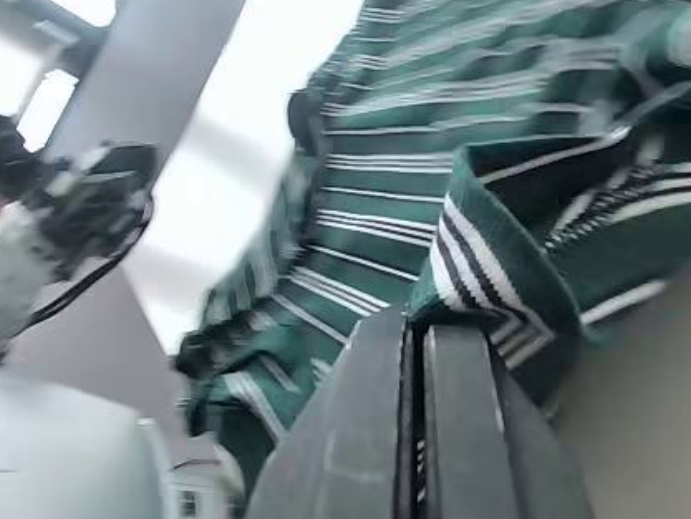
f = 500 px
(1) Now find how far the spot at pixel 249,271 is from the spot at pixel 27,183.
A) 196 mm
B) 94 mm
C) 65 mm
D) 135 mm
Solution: A
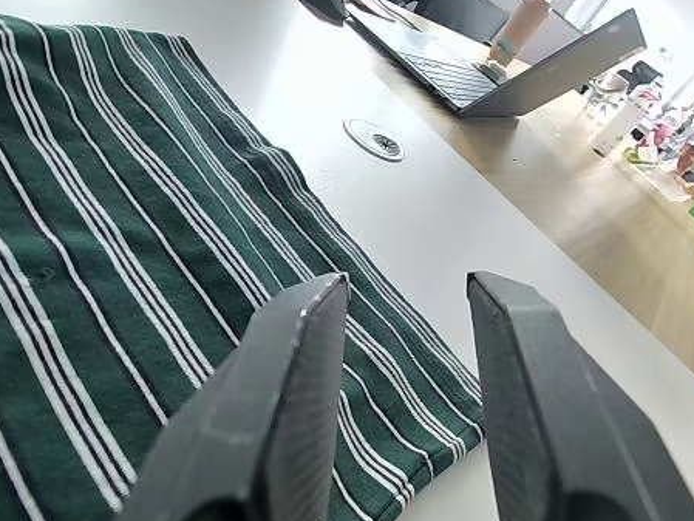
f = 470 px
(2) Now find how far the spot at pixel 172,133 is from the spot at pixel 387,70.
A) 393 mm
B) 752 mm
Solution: A
